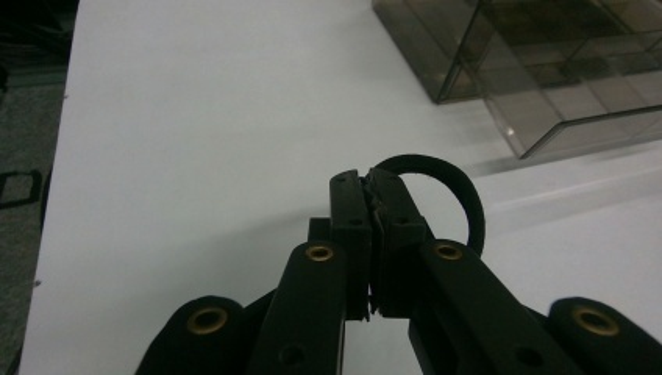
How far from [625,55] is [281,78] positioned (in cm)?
24.4

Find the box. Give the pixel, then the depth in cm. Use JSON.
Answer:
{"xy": [545, 71], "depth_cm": 23.3}

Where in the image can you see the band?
[445,183]

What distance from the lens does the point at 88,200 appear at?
0.181 metres

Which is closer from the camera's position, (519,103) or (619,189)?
(519,103)

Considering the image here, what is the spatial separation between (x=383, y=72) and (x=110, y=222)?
205 millimetres

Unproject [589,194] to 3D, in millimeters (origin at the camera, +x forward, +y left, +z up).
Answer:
(210, -161, -4)

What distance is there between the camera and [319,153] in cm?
21.0

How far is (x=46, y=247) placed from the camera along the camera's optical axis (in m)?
0.166

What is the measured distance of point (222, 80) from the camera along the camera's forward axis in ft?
0.782

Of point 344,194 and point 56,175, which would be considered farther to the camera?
point 56,175

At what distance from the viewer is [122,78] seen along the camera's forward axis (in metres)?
0.232

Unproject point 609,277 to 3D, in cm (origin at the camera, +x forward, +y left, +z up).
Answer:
(18.0, -14.9, -4.8)

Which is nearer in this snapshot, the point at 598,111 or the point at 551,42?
the point at 551,42

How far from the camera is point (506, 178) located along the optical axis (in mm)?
211

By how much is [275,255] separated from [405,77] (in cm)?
16.8

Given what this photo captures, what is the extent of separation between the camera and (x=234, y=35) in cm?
26.8

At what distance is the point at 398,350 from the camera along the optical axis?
0.498ft

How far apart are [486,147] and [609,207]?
0.080 meters
